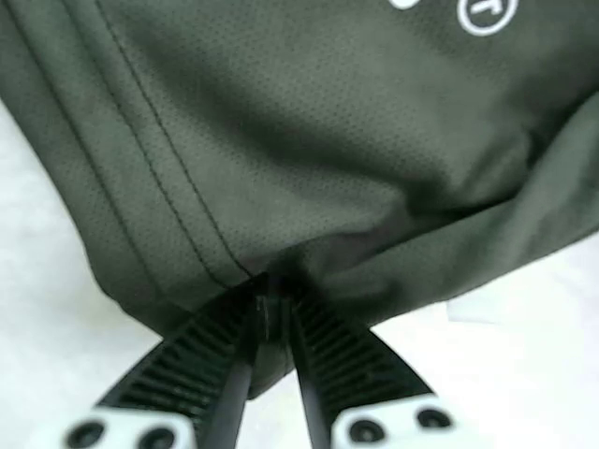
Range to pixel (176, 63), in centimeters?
9.5
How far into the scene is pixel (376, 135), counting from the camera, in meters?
0.095
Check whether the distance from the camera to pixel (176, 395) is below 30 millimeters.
nope
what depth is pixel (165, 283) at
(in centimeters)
11.2
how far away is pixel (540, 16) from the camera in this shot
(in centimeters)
9.3
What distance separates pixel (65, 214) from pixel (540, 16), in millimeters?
125
